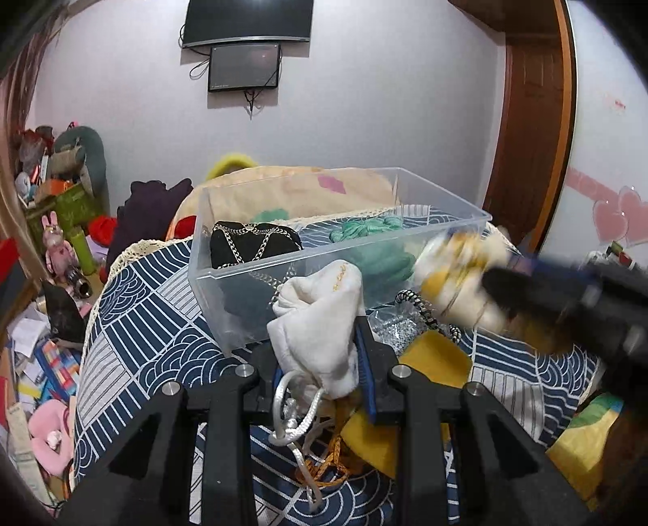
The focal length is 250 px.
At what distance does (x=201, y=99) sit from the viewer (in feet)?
3.501

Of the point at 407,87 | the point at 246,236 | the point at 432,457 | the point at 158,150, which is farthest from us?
the point at 407,87

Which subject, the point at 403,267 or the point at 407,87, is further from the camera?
the point at 407,87

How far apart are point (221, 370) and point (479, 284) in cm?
16.7

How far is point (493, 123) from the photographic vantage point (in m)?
1.596

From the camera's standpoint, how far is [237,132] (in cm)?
125.4

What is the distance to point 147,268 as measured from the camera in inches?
9.49

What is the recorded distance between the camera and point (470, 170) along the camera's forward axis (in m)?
1.835

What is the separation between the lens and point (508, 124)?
4.779ft

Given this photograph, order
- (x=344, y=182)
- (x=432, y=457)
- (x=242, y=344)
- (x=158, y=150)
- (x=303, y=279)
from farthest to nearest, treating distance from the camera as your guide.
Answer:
1. (x=158, y=150)
2. (x=344, y=182)
3. (x=242, y=344)
4. (x=303, y=279)
5. (x=432, y=457)

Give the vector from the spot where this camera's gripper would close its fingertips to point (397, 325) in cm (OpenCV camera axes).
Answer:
(4.6, 0.5, 1.7)

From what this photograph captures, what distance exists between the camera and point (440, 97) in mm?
1397

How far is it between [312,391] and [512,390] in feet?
0.514

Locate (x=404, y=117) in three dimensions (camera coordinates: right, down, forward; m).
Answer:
(0.549, -0.996, 1.447)

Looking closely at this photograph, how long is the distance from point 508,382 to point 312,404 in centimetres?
15.7

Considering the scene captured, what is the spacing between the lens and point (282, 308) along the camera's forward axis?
99 mm

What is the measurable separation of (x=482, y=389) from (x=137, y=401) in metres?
0.205

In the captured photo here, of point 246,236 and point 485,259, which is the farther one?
point 246,236

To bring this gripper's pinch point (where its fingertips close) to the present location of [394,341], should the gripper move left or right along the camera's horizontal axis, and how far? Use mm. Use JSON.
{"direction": "right", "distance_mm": 42}

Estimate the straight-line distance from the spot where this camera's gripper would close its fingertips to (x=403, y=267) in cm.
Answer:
8.7

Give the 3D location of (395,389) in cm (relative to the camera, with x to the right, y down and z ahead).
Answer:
(2.3, 4.2, 7.2)

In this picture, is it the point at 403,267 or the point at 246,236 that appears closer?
the point at 403,267

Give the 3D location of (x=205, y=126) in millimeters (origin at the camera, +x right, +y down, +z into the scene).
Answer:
(-686, -781, 1168)

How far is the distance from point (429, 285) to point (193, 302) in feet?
0.639

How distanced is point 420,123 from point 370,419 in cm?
188.8

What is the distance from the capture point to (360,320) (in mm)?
106

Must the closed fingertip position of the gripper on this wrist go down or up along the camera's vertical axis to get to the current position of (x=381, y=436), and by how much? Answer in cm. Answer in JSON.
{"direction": "down", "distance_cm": 2.9}
